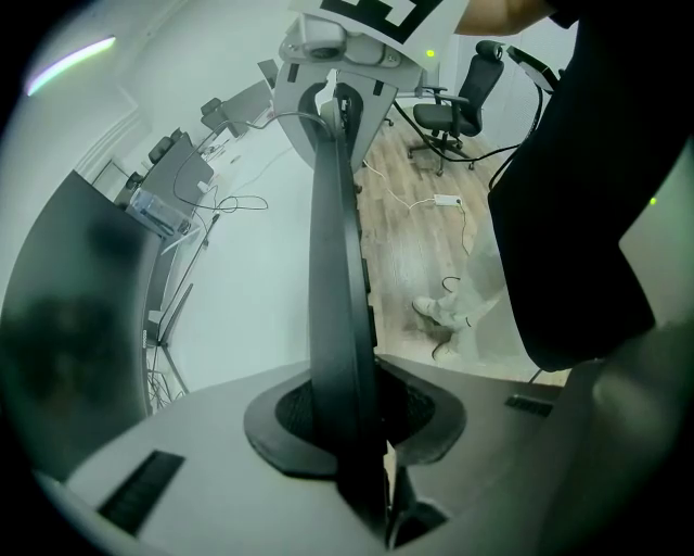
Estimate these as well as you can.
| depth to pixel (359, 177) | 141.7cm |
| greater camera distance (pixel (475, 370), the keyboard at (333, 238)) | Pixel (475, 370) |
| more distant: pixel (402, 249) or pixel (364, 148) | Pixel (402, 249) |
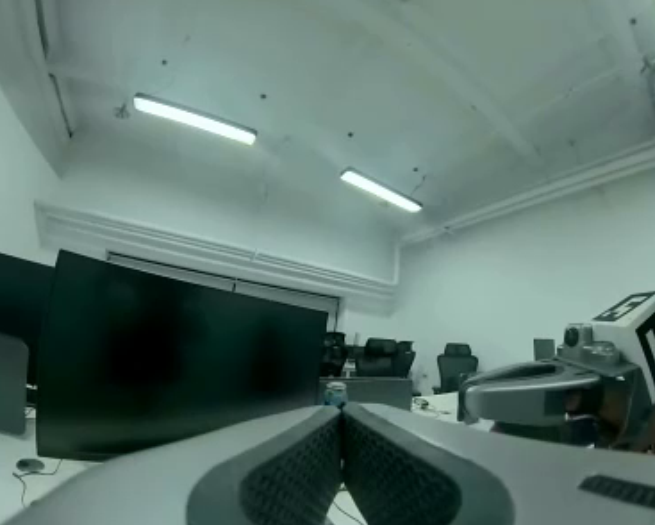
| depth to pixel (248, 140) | 251.9cm |
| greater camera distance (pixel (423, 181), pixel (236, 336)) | Pixel (423, 181) |
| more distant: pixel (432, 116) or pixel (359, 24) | Pixel (432, 116) |
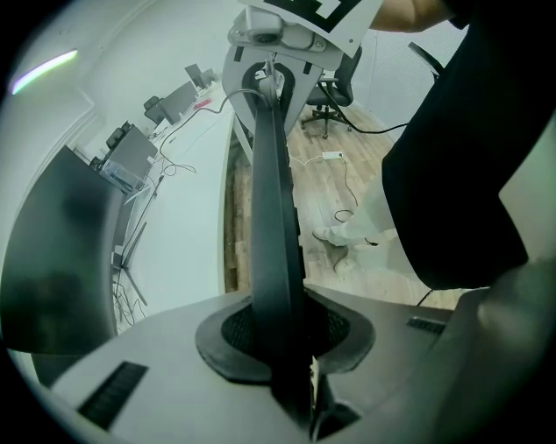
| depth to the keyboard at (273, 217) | 8.0cm |
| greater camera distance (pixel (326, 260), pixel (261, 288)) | Pixel (326, 260) |
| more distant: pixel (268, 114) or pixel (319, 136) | Pixel (319, 136) |
